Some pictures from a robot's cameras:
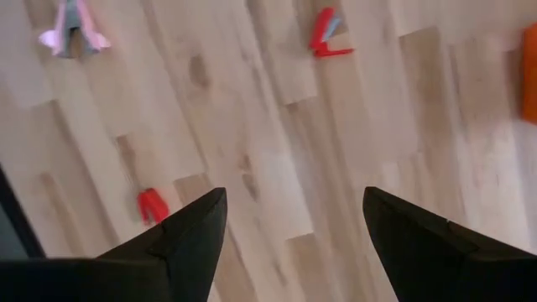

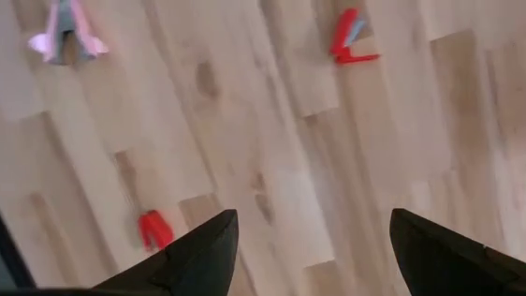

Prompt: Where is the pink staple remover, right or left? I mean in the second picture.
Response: Left

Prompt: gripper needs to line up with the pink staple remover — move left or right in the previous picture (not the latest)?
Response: Left

